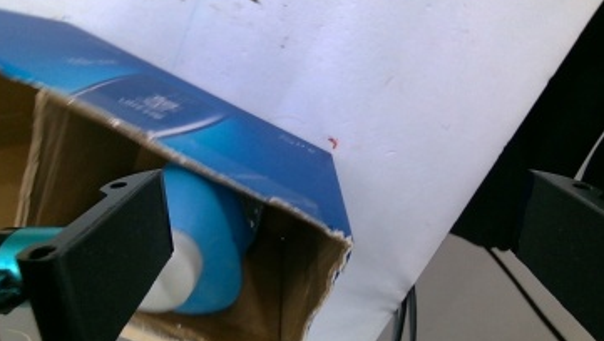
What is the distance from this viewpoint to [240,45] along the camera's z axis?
30.6 cm

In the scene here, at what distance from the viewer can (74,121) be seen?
0.186 metres

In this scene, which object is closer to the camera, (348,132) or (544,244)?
(544,244)

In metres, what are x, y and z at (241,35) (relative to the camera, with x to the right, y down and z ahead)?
(-0.050, -0.112, 0.303)

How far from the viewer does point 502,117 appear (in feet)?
1.066

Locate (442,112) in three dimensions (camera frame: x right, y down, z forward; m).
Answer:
(0.126, -0.052, 0.323)

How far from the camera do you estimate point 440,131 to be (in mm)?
328

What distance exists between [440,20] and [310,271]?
230mm

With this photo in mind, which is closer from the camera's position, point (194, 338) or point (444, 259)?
point (194, 338)

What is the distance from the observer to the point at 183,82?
11.93 inches

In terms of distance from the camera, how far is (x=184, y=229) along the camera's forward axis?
6.12 inches

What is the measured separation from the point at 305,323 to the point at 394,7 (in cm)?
25.1

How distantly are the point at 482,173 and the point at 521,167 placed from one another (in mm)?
131

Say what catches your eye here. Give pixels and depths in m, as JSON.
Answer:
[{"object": "bottle", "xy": [206, 241], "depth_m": 0.160}, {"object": "box", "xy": [206, 142], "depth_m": 0.188}]

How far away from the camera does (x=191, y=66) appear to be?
0.310 metres

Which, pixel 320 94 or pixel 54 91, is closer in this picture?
pixel 54 91

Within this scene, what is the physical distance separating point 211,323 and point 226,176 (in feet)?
0.331

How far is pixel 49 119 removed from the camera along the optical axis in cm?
16.2
